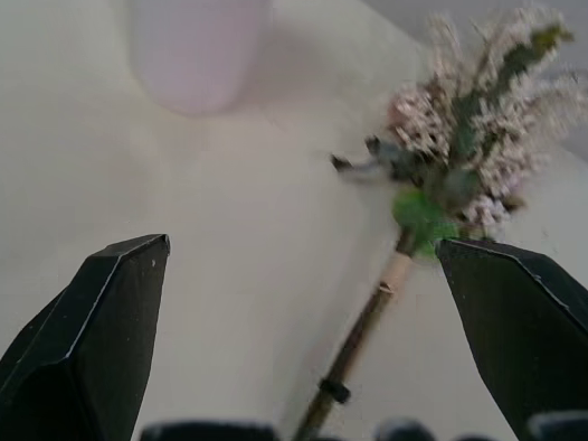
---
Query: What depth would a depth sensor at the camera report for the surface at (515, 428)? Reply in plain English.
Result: Looking through the camera, the surface at (515, 428) is about 8.1 centimetres away.
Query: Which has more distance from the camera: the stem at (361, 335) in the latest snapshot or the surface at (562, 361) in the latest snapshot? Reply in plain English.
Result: Of the surface at (562, 361) in the latest snapshot and the stem at (361, 335) in the latest snapshot, the one sitting further away is the stem at (361, 335) in the latest snapshot.
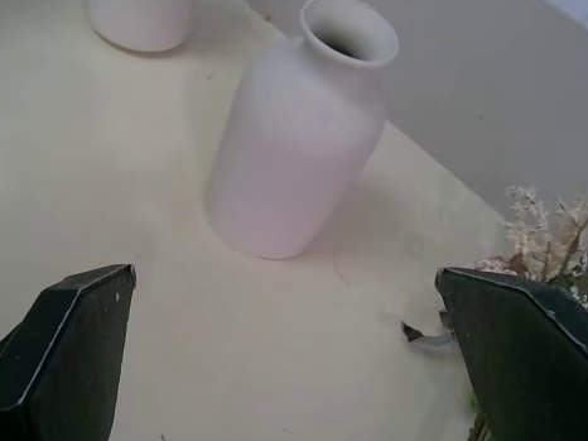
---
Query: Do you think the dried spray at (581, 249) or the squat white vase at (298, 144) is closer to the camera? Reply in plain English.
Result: In the comparison between the dried spray at (581, 249) and the squat white vase at (298, 144), the closer to the camera is the squat white vase.
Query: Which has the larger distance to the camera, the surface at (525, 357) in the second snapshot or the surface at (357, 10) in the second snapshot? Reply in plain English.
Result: Of the surface at (525, 357) in the second snapshot and the surface at (357, 10) in the second snapshot, the one with the larger depth is the surface at (357, 10) in the second snapshot.
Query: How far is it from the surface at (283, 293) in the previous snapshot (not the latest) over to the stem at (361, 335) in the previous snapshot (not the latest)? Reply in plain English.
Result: distance from the surface at (283, 293) in the previous snapshot (not the latest) to the stem at (361, 335) in the previous snapshot (not the latest) is roughly 4.9 centimetres
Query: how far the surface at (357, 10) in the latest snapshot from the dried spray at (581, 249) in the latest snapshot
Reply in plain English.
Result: The actual distance between the surface at (357, 10) in the latest snapshot and the dried spray at (581, 249) in the latest snapshot is close to 19.9 centimetres.
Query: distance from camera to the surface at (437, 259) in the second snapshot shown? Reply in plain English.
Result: The distance between the lens and the surface at (437, 259) in the second snapshot shown is 37.1 centimetres.
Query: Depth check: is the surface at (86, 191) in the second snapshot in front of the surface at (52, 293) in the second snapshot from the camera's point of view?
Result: No.
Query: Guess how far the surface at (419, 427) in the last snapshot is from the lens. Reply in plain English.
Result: Judging by eye, the surface at (419, 427) in the last snapshot is 29.0 centimetres from the camera.
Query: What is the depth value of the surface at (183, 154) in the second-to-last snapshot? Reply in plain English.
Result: The depth of the surface at (183, 154) in the second-to-last snapshot is 26.8 centimetres.
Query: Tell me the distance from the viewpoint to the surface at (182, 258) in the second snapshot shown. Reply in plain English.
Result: In camera coordinates, the surface at (182, 258) in the second snapshot shown has a depth of 29.3 centimetres.
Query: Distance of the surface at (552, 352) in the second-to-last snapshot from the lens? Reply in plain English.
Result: The z-distance from the camera to the surface at (552, 352) in the second-to-last snapshot is 7.1 centimetres.
